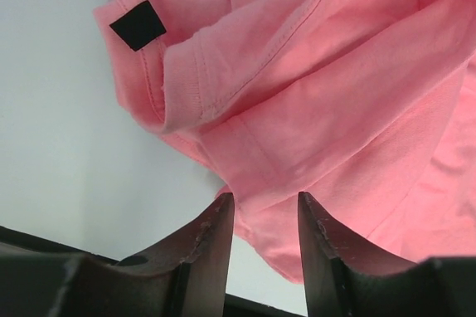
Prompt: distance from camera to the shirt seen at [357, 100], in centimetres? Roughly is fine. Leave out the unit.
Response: 15

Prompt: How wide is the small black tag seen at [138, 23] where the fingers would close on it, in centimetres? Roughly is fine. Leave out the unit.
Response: 2

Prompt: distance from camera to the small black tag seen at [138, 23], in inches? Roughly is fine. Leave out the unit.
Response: 6

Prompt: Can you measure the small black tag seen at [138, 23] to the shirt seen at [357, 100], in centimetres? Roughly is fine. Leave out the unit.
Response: 10

